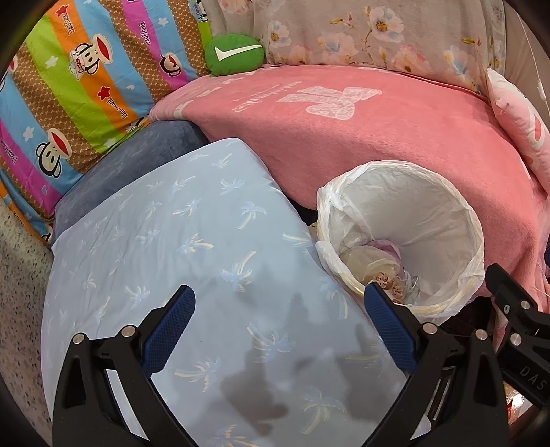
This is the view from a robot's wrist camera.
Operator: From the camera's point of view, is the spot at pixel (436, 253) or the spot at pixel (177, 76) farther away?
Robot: spot at pixel (177, 76)
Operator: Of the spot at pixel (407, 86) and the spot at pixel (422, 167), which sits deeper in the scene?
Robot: spot at pixel (407, 86)
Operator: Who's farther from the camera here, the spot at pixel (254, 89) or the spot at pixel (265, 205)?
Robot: spot at pixel (254, 89)
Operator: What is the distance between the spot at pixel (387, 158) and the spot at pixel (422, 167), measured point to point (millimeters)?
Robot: 66
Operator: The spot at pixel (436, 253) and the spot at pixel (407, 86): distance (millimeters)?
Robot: 568
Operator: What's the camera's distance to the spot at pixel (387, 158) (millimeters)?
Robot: 323
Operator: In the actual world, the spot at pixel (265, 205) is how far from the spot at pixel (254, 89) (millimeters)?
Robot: 531
